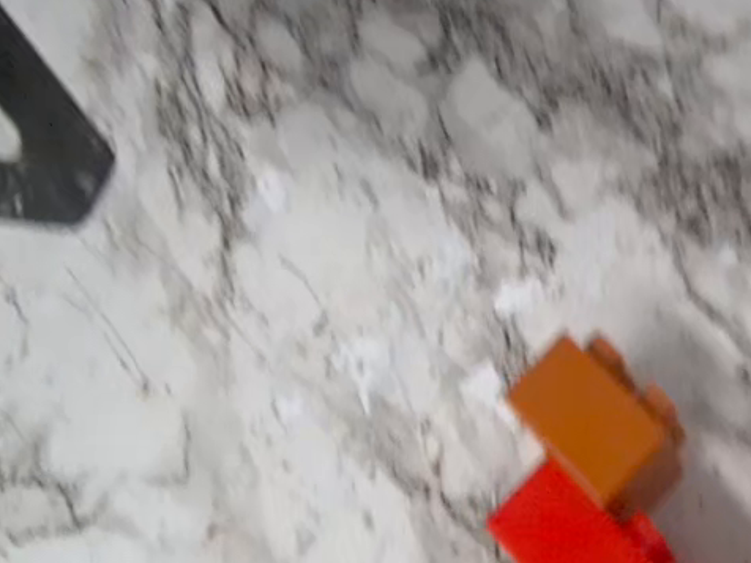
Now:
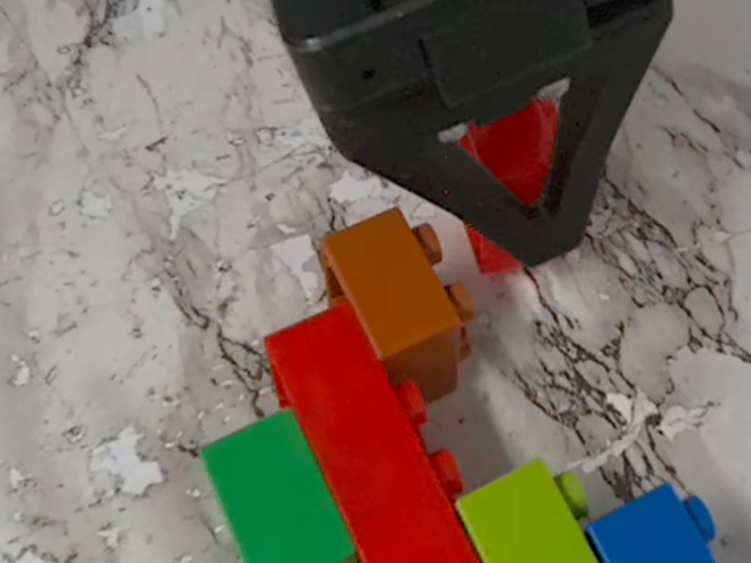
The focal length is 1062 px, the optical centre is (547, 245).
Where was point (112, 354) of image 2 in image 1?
[355, 552]
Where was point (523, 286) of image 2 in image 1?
[714, 334]
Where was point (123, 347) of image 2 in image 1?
[362, 543]
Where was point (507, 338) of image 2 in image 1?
[717, 398]
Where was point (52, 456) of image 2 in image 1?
out of view
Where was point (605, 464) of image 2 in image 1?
out of view
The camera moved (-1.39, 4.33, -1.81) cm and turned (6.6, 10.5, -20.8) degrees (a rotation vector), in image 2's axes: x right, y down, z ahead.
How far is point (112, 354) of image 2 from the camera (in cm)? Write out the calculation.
In image 1: (355, 552)
Lens distortion: small, but non-square pixels can throw off triangulation
Depth ≈ 24.9 cm
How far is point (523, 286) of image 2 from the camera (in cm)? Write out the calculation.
In image 1: (714, 334)
Lens distortion: small
Corrected for the turn = (714, 334) rotated by (-6.6, -10.5, 20.8) degrees = (458, 475)
Shift in y = 475 − 286 = 189 px
Pixels from centre = 475 − 245 = 230 px
Depth = (focal length × move down − pixels from centre × move ahead) ÷ shift = (1062 × 4.33 − 230 × (-1.81)) ÷ 189 = (4598.46 − (-416.3)) ÷ 189 = 5014.76 ÷ 189 = 26.5 cm
